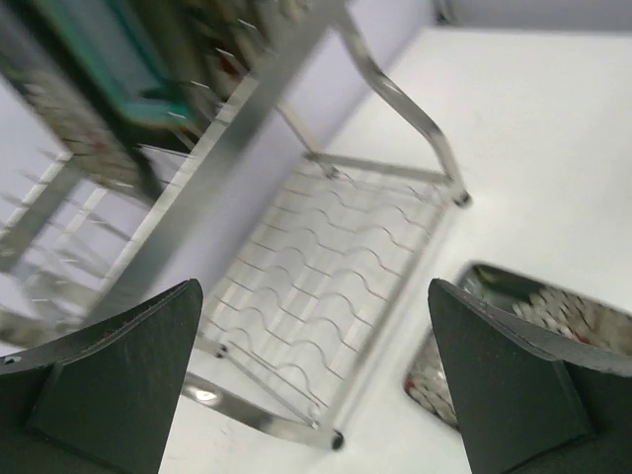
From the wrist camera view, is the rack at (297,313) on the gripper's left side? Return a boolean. True
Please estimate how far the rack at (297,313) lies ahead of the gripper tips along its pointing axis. 19.6 cm.
